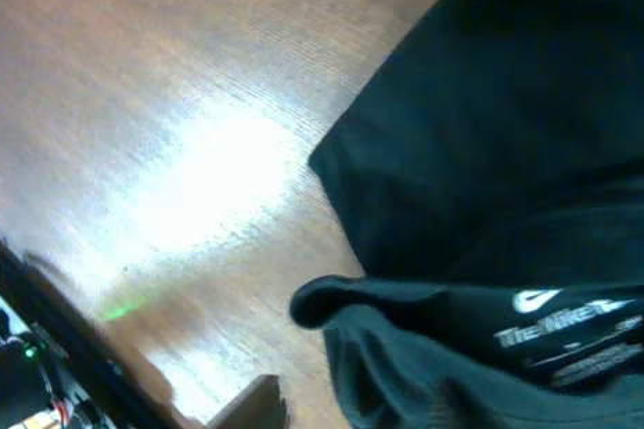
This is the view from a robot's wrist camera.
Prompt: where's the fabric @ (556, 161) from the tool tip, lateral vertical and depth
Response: Move 6.5 centimetres to the right, 3.2 centimetres up and 7.3 centimetres forward.

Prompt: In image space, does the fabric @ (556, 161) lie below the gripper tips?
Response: No.

